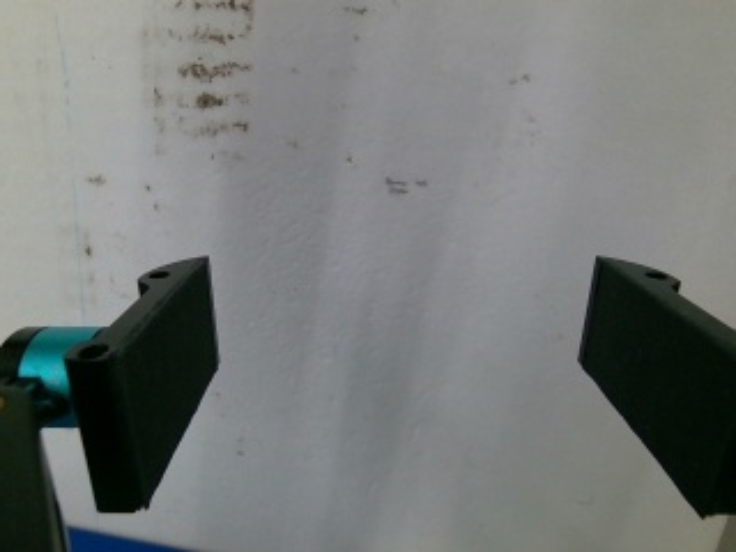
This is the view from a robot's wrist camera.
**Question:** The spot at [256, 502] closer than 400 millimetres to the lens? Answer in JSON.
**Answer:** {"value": true}

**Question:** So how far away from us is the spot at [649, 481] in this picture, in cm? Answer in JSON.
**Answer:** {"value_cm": 22.2}

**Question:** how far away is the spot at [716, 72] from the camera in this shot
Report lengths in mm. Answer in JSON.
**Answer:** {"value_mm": 176}

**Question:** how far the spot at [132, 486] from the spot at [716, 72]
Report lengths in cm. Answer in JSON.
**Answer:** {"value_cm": 21.4}

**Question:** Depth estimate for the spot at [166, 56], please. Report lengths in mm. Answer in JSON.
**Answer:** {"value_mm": 190}

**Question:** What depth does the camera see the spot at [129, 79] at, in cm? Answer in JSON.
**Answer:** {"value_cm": 19.4}

